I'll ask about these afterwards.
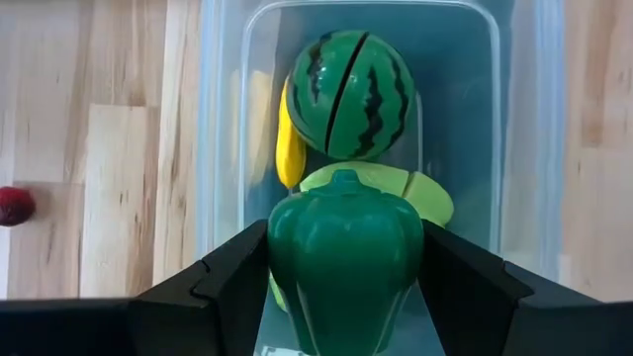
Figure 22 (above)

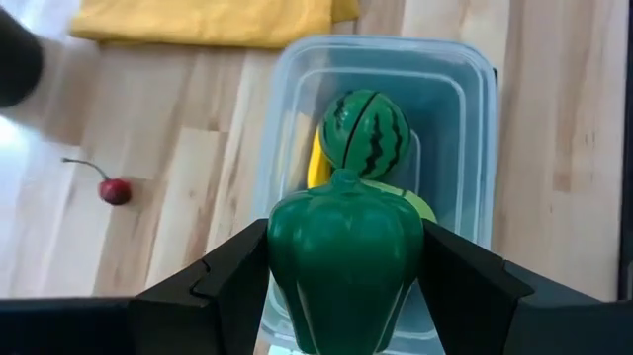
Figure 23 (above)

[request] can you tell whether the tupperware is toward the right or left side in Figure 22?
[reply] Right
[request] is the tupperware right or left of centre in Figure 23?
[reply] Right
